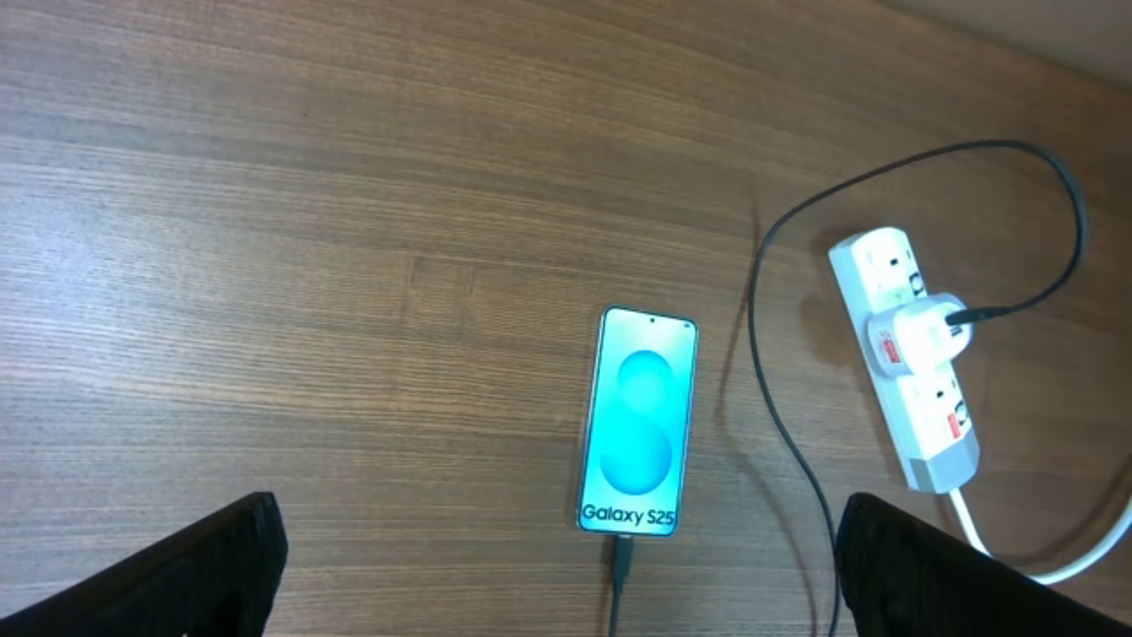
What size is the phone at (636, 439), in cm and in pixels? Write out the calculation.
True span ≈ 14.5 cm
Opposite edges: (624, 534), (653, 314)
Apparent span = √((653 − 624)² + (534 − 314)²) = 222 px
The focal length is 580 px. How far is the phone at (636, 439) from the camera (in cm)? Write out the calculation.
Depth = focal length × true span / apparent span = 580 × 14.5 / 222 = 37.9 cm
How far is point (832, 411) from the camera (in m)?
0.44
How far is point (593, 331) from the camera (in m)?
0.39
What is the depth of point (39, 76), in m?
0.30
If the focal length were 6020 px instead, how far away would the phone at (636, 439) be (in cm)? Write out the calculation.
Depth = focal length × true span / apparent span = 6020 × 14.5 / 222 = 393.2 cm
